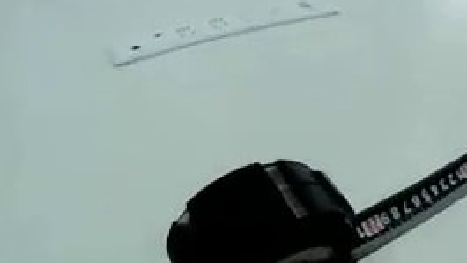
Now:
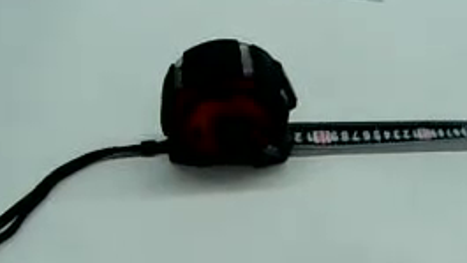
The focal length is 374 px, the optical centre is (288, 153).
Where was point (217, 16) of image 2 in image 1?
[171, 94]
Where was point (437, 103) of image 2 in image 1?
[455, 120]
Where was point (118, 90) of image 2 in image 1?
[95, 247]
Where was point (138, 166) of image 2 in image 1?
out of view
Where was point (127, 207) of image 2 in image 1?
out of view
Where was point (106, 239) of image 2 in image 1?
out of view
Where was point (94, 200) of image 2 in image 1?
out of view
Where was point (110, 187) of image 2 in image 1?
out of view
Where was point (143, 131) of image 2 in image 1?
out of view
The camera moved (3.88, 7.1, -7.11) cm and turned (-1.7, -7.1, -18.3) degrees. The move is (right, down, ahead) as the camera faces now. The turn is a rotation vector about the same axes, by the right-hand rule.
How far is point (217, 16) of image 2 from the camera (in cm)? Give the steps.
In image 1: (171, 94)
Lens distortion: too large to triangulate
Depth ≈ 40.2 cm
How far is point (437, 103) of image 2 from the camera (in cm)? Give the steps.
In image 1: (455, 120)
Lens distortion: too large to triangulate
Depth ≈ 37.4 cm
